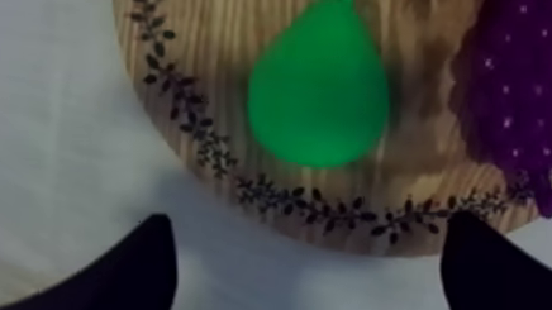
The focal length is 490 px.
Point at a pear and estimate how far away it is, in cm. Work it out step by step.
Pixel: (318, 82)
Opposite edges: (292, 24), (340, 164)
Size in the image = √((340 − 292)² + (164 − 24)²) = 148 px
True size ≈ 7.1 cm
Depth = focal length × true size ÷ size in the image = 490 × 7.1 ÷ 148 = 23.5 cm
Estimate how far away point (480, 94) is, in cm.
23.5
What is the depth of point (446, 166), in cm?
27.7
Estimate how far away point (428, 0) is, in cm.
25.9
